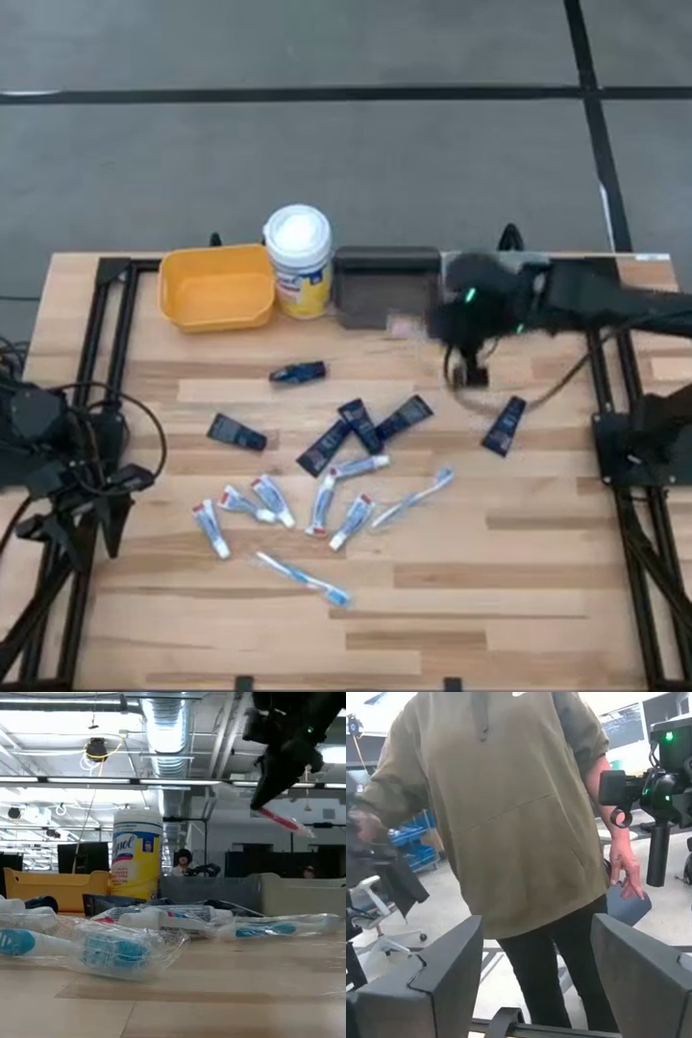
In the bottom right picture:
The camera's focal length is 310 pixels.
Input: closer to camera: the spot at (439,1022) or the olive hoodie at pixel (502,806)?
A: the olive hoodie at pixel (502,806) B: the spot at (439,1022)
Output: B: the spot at (439,1022)
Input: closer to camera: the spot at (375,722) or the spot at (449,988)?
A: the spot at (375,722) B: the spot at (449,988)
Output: B: the spot at (449,988)
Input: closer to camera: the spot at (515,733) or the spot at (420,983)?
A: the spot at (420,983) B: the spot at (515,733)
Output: A: the spot at (420,983)
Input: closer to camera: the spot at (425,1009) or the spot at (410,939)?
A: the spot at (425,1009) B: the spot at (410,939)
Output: A: the spot at (425,1009)
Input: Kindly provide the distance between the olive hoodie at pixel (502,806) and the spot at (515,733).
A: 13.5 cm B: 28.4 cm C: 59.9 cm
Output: A: 13.5 cm
